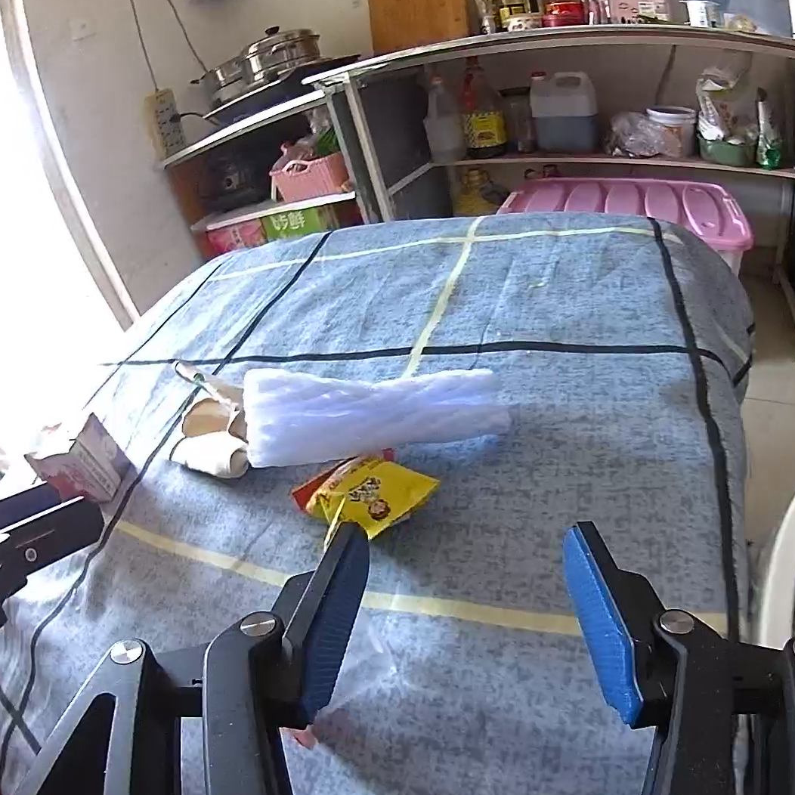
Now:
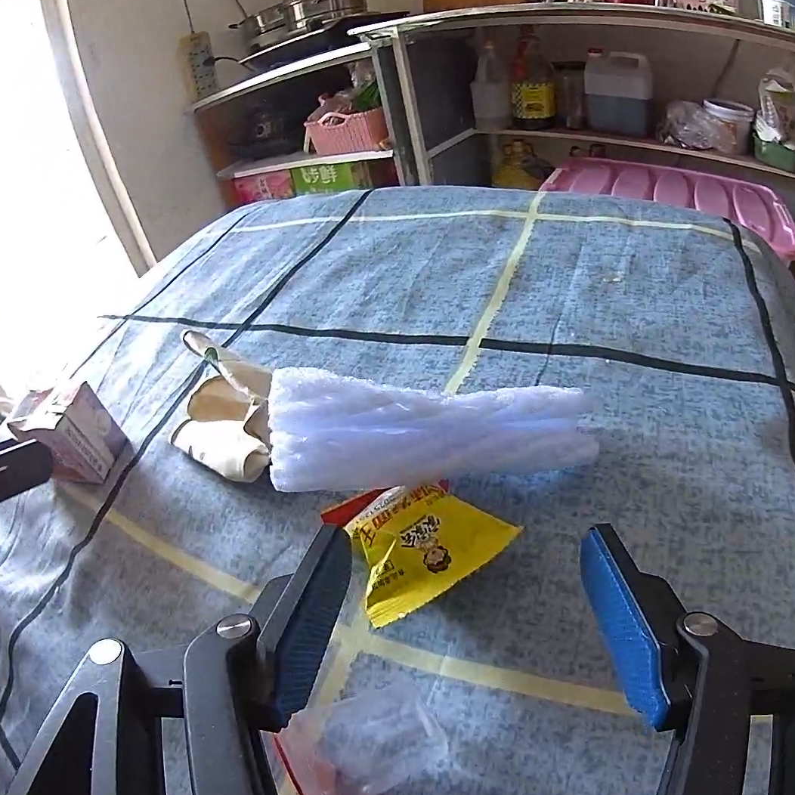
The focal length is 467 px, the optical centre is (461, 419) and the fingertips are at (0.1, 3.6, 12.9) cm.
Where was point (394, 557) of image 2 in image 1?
[345, 510]
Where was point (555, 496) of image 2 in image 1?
[480, 460]
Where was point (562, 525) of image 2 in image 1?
[486, 481]
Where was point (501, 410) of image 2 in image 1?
[422, 390]
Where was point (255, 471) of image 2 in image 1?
[240, 467]
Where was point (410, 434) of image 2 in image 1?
[352, 414]
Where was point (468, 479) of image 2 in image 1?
[409, 453]
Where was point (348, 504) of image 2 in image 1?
[313, 481]
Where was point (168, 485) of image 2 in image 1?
[169, 493]
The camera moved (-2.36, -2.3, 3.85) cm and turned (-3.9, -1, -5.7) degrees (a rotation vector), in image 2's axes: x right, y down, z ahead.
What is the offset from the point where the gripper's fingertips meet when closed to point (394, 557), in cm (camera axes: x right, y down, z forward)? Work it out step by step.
Match in image 1: (345, 510)
Lens distortion: small
Corrected for the turn = (345, 510) rotated by (3.9, 1, 5.7) degrees = (348, 466)
Shift in y = 466 - 557 = -91 px
Pixels from centre = 466 - 419 = 47 px
Depth = (focal length · move down - pixels from centre · move ahead) / shift = (467 · (-2.3) - 47 · 3.85) / (-91) = (-1074.1 - 180.95) / (-91) = -1255.05 / (-91) = 13.8 cm
Right of the camera ≈ -2.0 cm
Down from the camera ≈ 4.2 cm
Offset = (right, down, depth) - fingertips = (-2.0, 4.2, 13.8) - (0.1, 3.6, 12.9) = (-2.1, 0.6, 0.9) cm
Between the fingers? maybe
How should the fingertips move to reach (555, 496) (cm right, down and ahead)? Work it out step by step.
Match in image 1: (480, 460)
Lens distortion: small
Corrected for the turn = (480, 460) rotated by (3.9, 1, 5.7) degrees = (485, 430)
Shift in x = 485 - 555 = -70 px
Pixels from centre = 485 - 461 = 24 px
Depth = (focal length · move right - pixels from centre · move ahead) / shift = (467 · (-2.36) - 24 · 3.85) / (-70) = (-1102.12 - 92.4) / (-70) = -1194.52 / (-70) = 17.1 cm
Right of the camera = (x - centre x) · depth / focal length = (555 - 461) · 17.1 / 467 = 3.4 cm
Down from the camera = (y - centre y) · depth / focal length = (496 - 419) · 17.1 / 467 = 2.8 cm
Offset = (right, down, depth) - fingertips = (3.4, 2.8, 17.1) - (0.1, 3.6, 12.9) = (3.3, -0.8, 4.2) cm
Between the fingers? no
